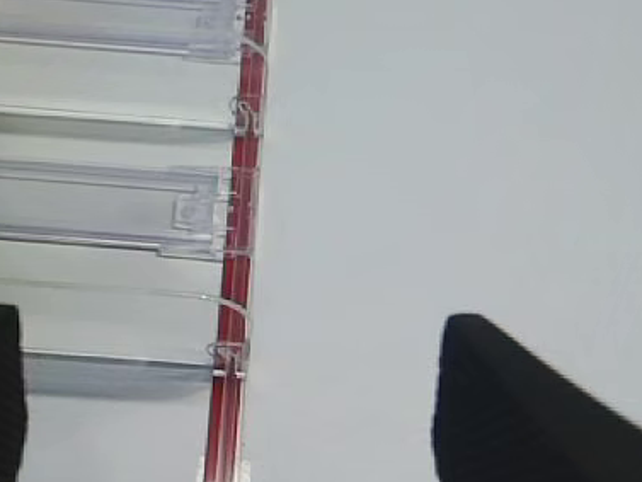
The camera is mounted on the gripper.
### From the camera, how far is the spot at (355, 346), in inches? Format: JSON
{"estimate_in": 13.5}

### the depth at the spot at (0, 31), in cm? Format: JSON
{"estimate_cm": 39.7}

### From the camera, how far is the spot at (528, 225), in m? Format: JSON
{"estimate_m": 0.381}

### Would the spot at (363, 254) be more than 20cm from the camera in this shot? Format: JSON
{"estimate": true}

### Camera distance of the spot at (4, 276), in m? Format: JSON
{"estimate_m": 0.333}

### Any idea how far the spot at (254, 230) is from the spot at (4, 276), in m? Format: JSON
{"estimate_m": 0.106}

